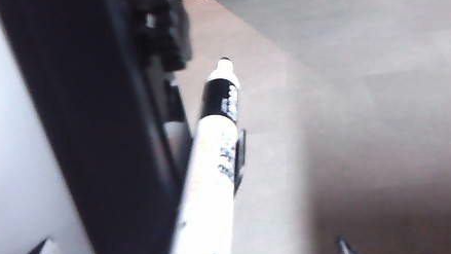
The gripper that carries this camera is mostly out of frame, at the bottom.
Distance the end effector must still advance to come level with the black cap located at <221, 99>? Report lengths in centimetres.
7.4 cm
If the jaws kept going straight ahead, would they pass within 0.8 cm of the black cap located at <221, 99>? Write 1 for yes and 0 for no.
0
